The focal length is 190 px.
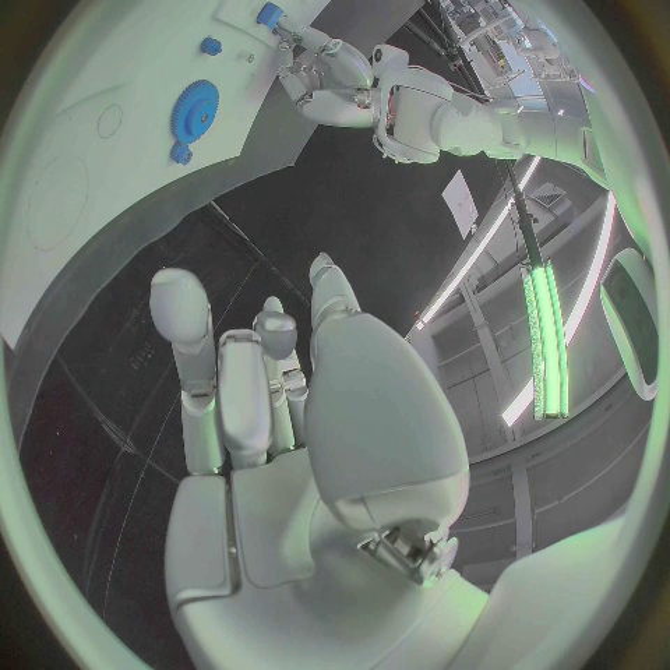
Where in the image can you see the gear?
(194,112)

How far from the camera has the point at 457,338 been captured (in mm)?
2541

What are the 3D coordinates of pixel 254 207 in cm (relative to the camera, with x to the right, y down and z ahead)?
(-35.9, -49.5, 79.7)

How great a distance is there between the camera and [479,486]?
3.938 ft

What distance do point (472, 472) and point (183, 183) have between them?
2.222 metres

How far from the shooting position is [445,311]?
2.794m

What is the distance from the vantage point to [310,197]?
0.823m

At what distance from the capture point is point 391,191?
0.854 m

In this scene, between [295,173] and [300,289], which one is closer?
[295,173]

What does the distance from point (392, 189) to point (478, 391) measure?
2579mm

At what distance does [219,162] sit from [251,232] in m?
0.667

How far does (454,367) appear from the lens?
8.215 feet

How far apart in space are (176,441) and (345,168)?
1.162 metres

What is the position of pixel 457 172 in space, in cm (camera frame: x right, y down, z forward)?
(77.8, -78.5, 82.0)

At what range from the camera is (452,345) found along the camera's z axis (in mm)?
2579

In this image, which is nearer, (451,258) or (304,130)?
(304,130)

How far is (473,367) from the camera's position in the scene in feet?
7.424

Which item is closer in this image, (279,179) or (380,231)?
(279,179)
